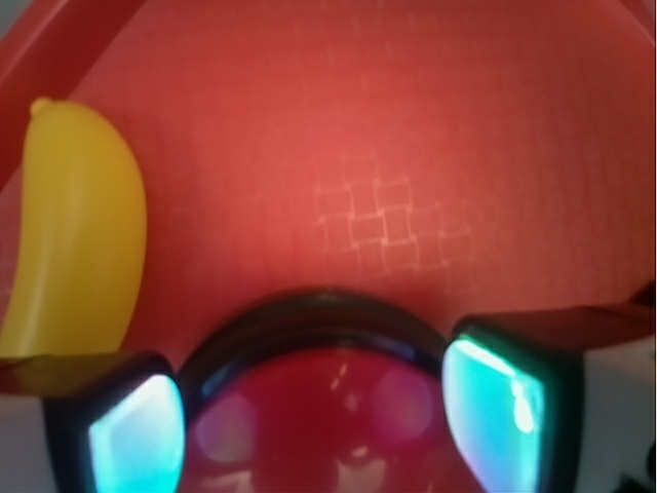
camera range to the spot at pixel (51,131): 2.6 in
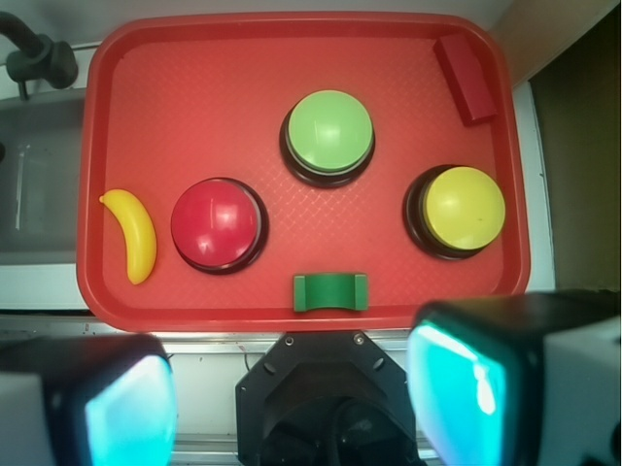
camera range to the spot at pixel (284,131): 11.0 in
